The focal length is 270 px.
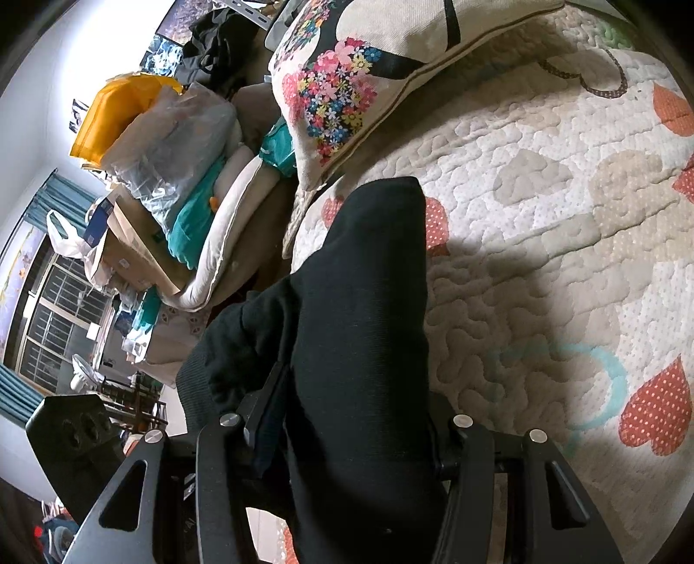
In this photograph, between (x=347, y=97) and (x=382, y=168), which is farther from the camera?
(x=382, y=168)

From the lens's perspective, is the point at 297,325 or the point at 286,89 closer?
the point at 297,325

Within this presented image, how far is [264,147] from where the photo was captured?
408 millimetres

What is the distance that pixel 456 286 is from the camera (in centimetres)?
18.9

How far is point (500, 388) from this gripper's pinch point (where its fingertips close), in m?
0.102

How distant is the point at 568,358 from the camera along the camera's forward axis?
4.58 inches

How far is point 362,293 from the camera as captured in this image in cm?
10.8

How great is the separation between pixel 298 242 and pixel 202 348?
0.893ft

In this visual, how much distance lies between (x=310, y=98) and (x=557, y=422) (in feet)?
1.160

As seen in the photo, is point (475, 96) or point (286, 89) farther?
point (286, 89)

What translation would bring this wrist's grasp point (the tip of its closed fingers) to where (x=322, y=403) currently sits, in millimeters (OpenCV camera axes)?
(-9, 3, -34)

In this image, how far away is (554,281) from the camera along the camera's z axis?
13.6 centimetres

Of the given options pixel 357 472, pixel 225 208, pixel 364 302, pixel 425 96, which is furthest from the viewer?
pixel 225 208

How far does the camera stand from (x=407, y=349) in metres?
0.098

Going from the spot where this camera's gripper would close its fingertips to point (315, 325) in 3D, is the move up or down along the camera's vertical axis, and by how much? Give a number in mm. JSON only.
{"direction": "up", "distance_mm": 25}

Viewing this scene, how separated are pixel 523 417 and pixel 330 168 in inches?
11.99

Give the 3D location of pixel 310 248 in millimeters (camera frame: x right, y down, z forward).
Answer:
(-44, -68, 356)

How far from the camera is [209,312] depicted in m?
1.103

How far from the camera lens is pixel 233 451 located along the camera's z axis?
6.7cm

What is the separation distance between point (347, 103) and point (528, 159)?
0.179 metres

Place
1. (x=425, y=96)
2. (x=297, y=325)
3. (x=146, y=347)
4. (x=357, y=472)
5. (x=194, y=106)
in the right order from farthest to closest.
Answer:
(x=146, y=347) → (x=194, y=106) → (x=425, y=96) → (x=297, y=325) → (x=357, y=472)

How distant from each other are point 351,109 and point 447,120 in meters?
0.100

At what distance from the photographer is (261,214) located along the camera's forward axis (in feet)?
1.434

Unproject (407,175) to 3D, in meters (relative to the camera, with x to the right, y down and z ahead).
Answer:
(0.067, -0.130, 0.254)

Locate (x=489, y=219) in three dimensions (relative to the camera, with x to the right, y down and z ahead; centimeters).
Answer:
(11.5, -6.3, 18.2)

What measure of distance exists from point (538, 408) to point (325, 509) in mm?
133

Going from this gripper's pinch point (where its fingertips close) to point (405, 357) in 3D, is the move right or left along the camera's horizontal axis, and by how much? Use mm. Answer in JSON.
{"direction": "right", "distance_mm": 22}
